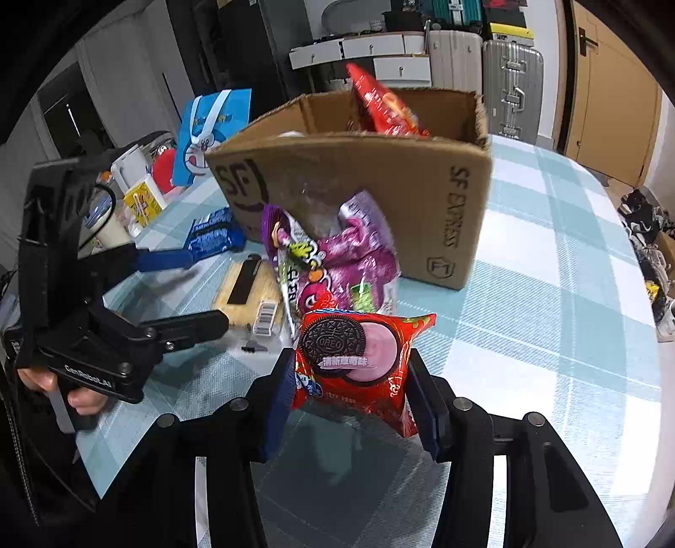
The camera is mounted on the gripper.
**The SF box at column 380, row 186 and the spot at column 235, row 405: which of them is farther from the lens?**
The SF box at column 380, row 186

**Tell me the distance between the camera and the spot at column 444, row 320.**
0.186 m

**Distance from camera: which is greater, the spot at column 390, row 216 or the red Oreo pack at column 359, row 358?**
The spot at column 390, row 216

**depth from camera for the spot at column 486, row 189**
0.121 m

**How far does the spot at column 268, row 480 lie from the point of view of this shot?**
0.131 m

**camera to the spot at column 467, row 254 distance pls**
0.164 m

**Check whether the distance from the camera to the spot at column 372, row 497 exceeds 0.3 m. Answer yes or no.**
No

